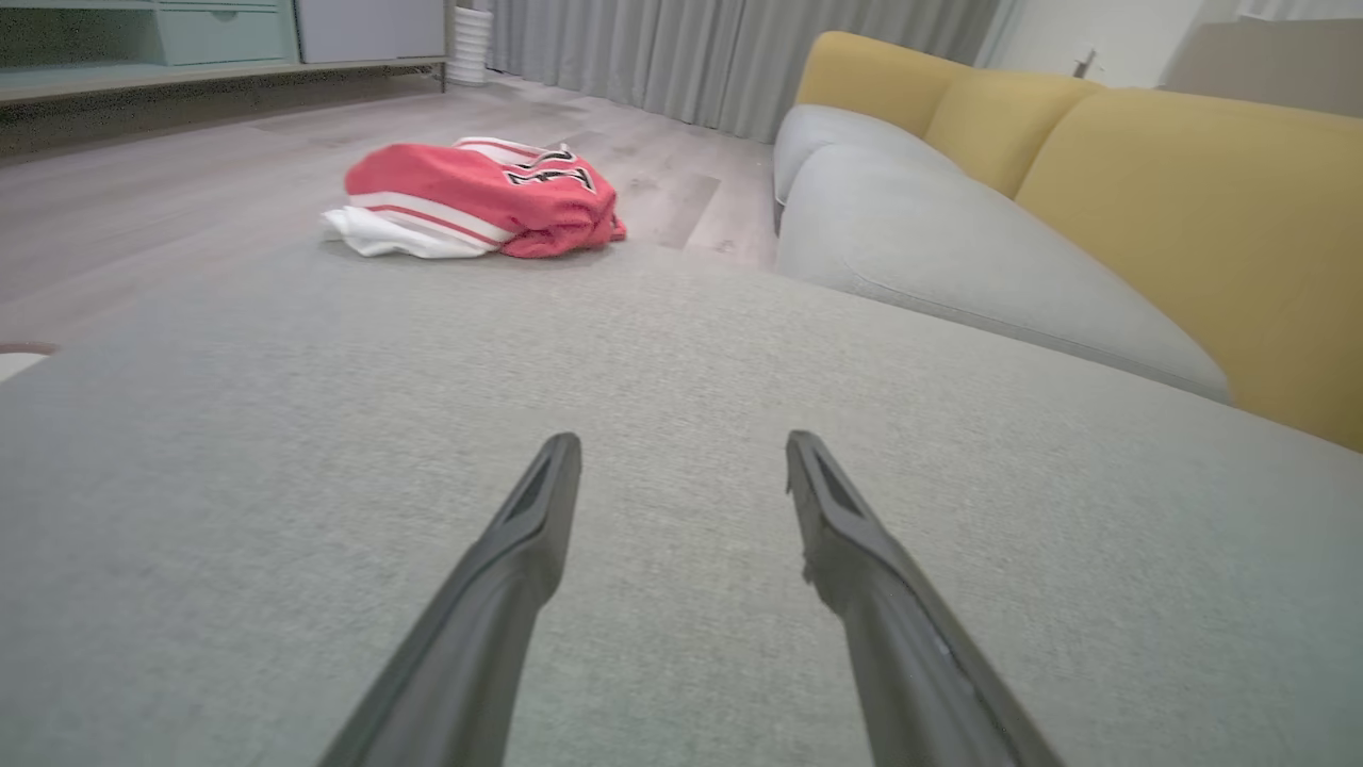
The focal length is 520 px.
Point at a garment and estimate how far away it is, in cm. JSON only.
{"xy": [485, 195], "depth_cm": 34.5}
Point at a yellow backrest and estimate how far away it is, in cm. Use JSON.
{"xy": [1199, 188], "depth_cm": 84.5}
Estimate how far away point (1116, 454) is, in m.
0.305
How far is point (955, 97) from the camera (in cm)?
220.9
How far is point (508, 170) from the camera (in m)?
0.391
